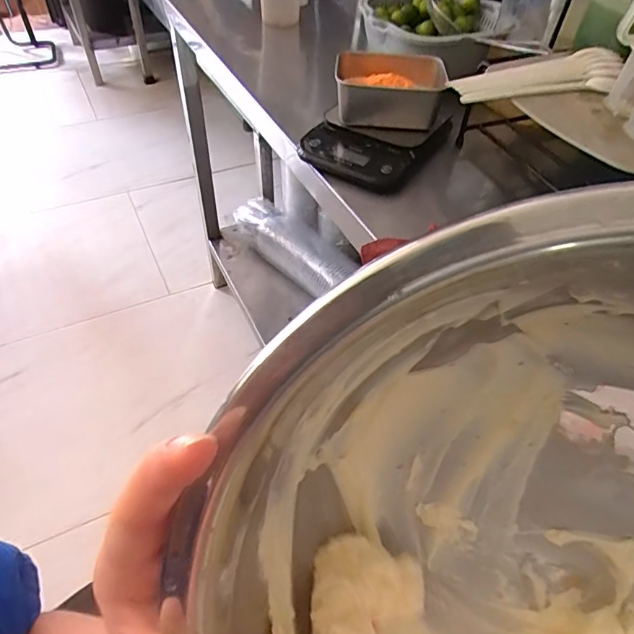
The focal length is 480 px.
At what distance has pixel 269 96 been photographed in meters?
0.97

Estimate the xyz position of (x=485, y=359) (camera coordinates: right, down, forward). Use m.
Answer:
(0.073, 0.019, 0.209)

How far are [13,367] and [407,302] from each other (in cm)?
141.8

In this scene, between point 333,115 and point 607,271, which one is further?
point 333,115

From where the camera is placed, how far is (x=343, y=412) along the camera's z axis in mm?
200

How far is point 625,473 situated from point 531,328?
0.07 meters

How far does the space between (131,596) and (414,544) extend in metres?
0.12

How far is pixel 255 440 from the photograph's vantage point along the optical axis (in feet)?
0.45

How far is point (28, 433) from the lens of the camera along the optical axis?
1247 millimetres

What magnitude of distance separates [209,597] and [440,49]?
0.71m

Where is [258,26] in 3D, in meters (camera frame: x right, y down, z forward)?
(-0.126, -0.622, 1.037)

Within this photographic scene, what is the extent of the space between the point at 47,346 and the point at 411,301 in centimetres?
140.7

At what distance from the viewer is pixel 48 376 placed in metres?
1.30

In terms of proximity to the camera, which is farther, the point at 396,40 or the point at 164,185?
the point at 164,185

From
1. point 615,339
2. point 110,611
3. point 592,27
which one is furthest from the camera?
point 592,27

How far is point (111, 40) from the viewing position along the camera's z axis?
2.19 m

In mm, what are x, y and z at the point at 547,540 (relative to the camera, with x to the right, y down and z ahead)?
(99, 96, 209)

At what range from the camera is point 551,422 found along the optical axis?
0.20 meters

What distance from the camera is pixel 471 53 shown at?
0.66 metres

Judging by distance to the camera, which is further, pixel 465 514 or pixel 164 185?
pixel 164 185

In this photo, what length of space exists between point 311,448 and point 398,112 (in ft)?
1.66

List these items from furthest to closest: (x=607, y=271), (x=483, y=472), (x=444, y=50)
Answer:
(x=444, y=50), (x=483, y=472), (x=607, y=271)

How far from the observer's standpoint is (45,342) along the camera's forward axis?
4.294ft
